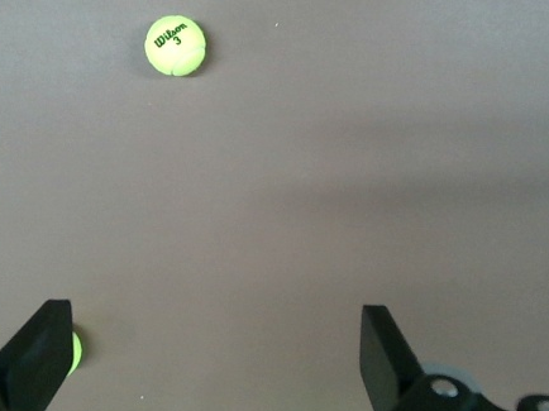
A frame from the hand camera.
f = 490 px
Query: left or right of the gripper, the ball @ x=175, y=39?
Result: left
Query: Would the ball @ x=175, y=39 remain out ahead of the end effector after it moves 600 millimetres forward?
Result: no
Query: From the end effector's own viewpoint, up or down to point at the ball @ x=175, y=39?
Result: up
